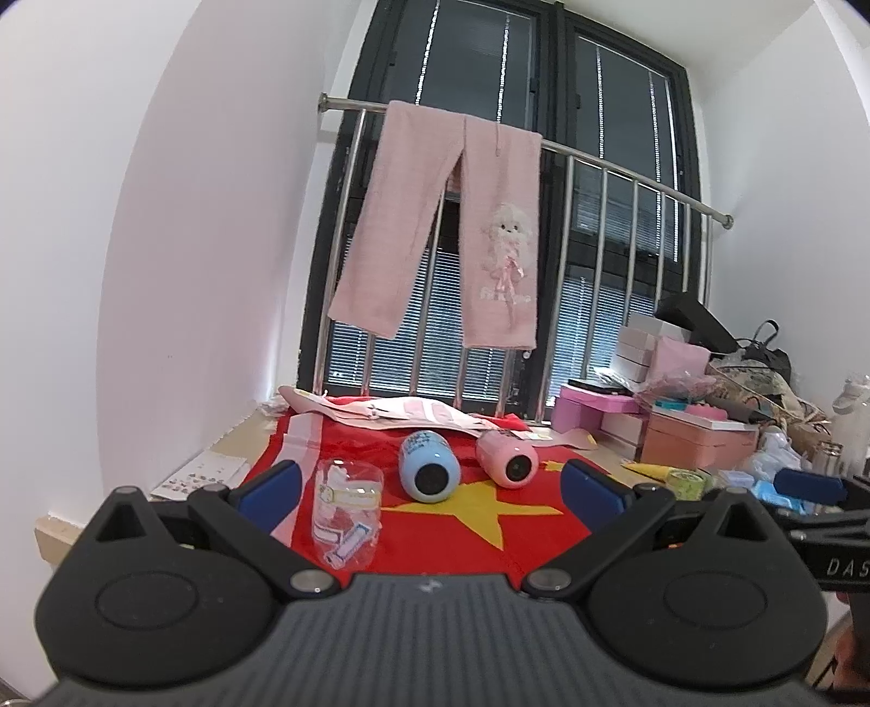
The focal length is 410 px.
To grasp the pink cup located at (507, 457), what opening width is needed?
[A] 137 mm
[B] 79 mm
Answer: [B] 79 mm
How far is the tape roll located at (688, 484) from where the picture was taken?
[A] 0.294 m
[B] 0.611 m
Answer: [B] 0.611 m
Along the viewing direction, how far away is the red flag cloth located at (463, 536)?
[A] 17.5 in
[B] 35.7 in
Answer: [A] 17.5 in
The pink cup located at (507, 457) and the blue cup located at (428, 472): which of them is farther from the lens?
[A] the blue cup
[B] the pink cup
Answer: [B] the pink cup
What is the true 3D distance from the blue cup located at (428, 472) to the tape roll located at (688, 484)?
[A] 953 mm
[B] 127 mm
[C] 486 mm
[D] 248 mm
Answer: [C] 486 mm
